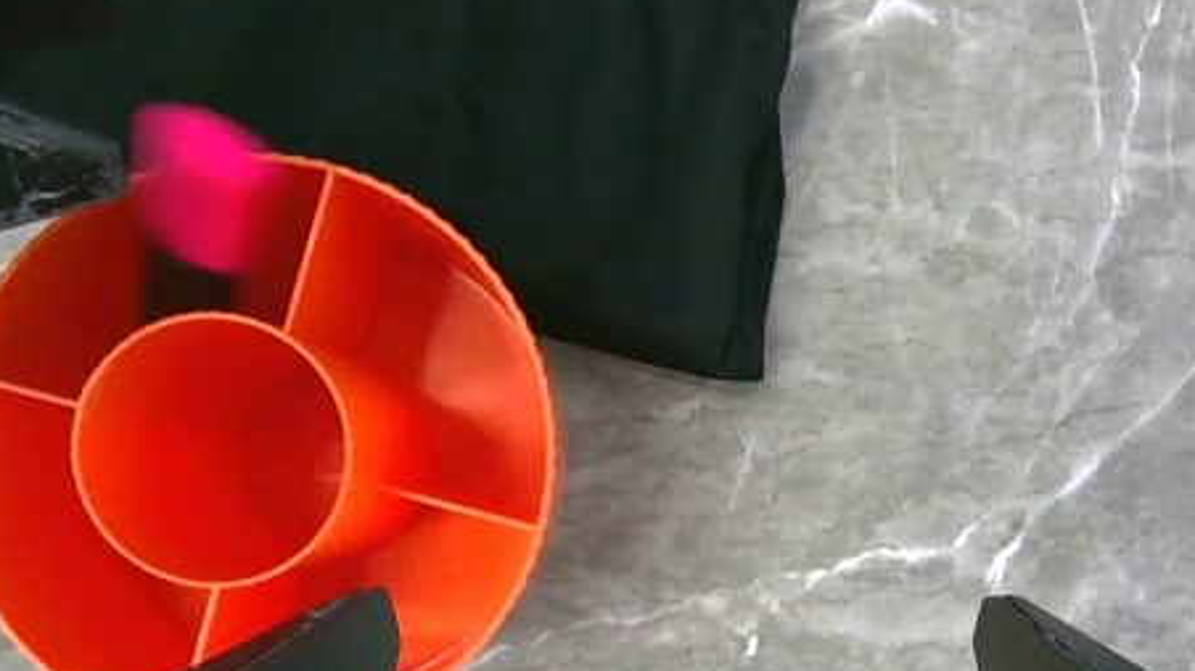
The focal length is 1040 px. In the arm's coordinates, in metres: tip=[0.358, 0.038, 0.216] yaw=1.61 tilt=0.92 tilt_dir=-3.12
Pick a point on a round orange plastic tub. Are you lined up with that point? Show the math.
Round orange plastic tub: at (437, 336)
Going straight down, the gripper lands at: (692, 566)
Gap right in the picture: about -0.081 m
Gap up in the picture: about 0.073 m
Picture right, in the arm's axes = (cos(yaw), sin(yaw)) = (cos(1.61), sin(1.61)) = (-0.039, 0.999)
Picture up, in the arm's axes = (-sin(yaw), cos(yaw)) = (-0.999, -0.039)
Move = gap right * picture right + gap up * picture up = -0.081 * (-0.039, 0.999) + 0.073 * (-0.999, -0.039) = (-0.070, -0.084) m
New position = tip + move = (0.358, 0.038) + (-0.070, -0.084) = (0.288, -0.046) m
Distance to move = sqrt((-0.070)^2 + (-0.084)^2) = 0.109 m
Lined up (within 0.02 m)? 0.109 >= 0.02, so no
